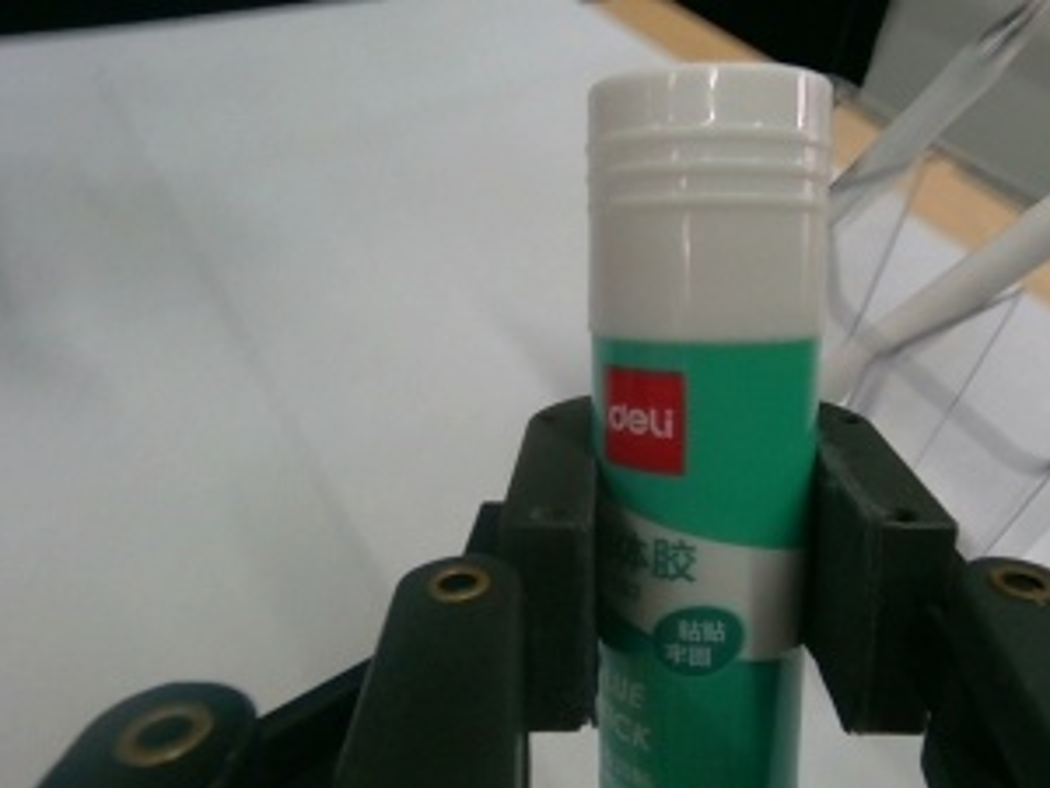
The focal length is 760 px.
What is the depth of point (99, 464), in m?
0.23
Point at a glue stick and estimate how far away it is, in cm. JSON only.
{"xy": [705, 131], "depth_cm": 7.6}
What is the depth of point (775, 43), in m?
1.29
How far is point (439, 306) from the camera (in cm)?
29.2
